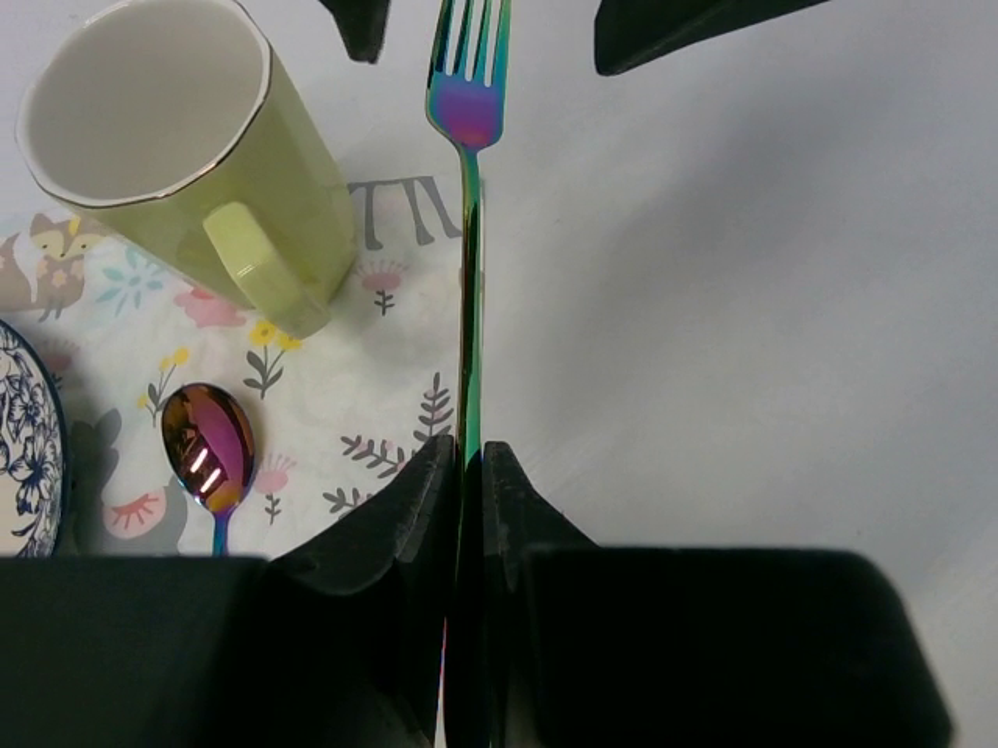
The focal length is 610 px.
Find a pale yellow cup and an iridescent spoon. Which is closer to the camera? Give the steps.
Pale yellow cup: at (164, 125), depth ≈ 21.8 cm
Iridescent spoon: at (209, 443), depth ≈ 24.2 cm
Compare the depths: 21.8 < 24.2
Answer: pale yellow cup
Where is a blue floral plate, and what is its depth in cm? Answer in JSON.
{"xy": [33, 424], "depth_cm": 26.8}
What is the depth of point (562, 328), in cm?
26.1
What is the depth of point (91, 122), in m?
0.20
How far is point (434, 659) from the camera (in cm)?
11.1
